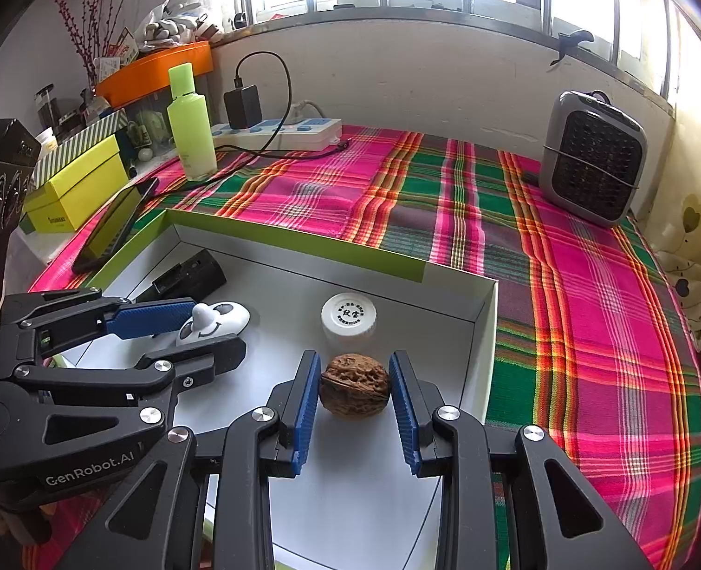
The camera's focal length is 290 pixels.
the spot at 217,378 depth (from camera) - 13.3 cm
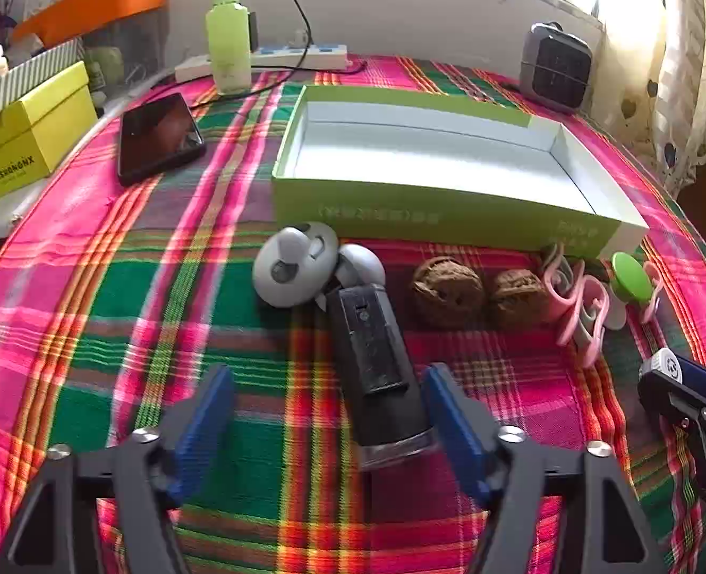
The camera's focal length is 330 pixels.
the black handheld fan at 370,347 depth (from camera) - 11.0 cm
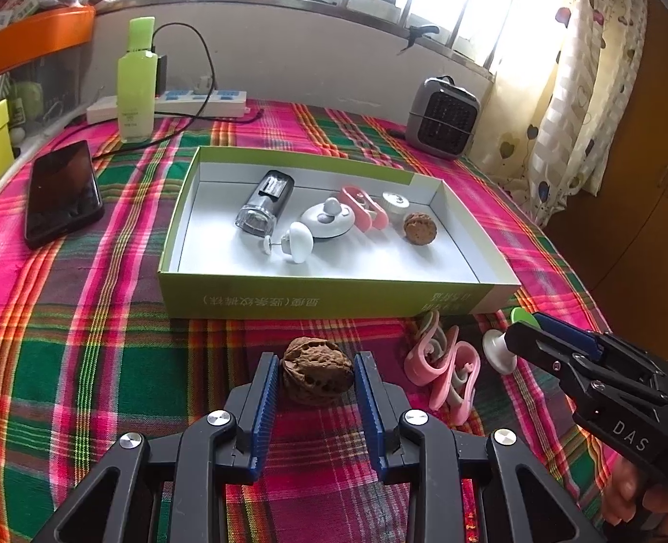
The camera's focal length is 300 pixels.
the green box at 326,300 depth (from camera) - 15.5 cm
